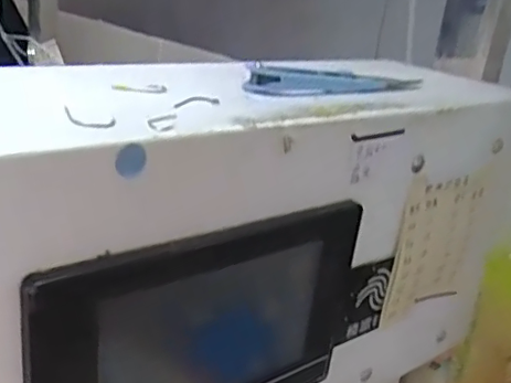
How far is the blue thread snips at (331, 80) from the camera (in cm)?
27.2
